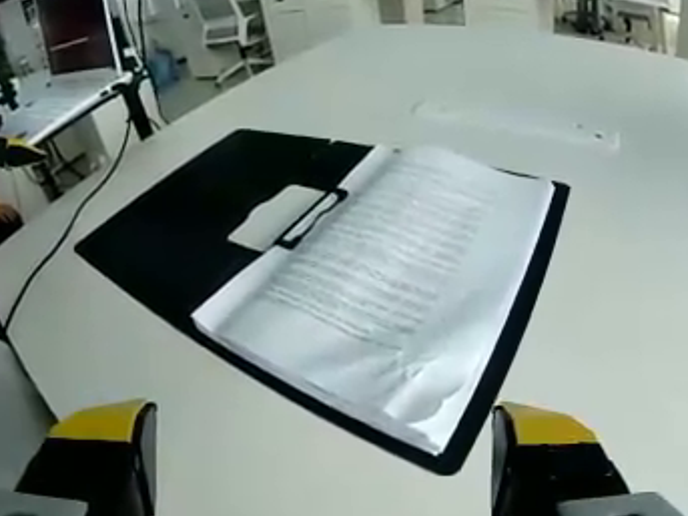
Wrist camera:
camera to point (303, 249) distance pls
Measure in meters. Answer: Maybe 0.368 m.
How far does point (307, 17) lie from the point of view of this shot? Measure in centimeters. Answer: 255.9 cm from the camera.
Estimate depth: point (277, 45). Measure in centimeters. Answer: Somewhere near 286.2 cm.
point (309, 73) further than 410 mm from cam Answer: yep
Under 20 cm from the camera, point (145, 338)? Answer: nope
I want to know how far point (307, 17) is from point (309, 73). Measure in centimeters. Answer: Somewhere around 216.0 cm.
